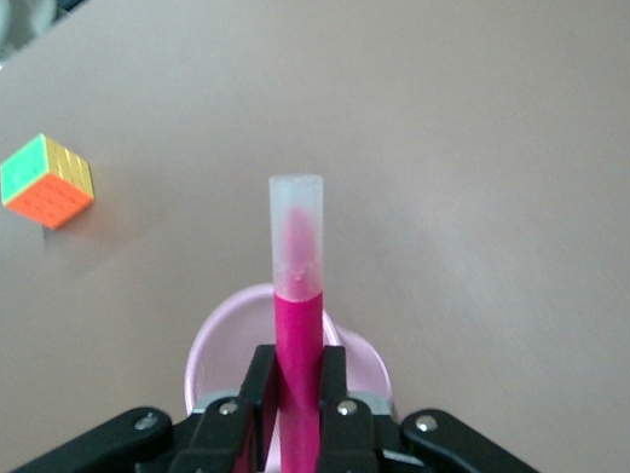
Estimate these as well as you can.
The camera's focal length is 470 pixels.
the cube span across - 0.090 m
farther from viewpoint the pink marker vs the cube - the cube
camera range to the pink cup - 0.273 m
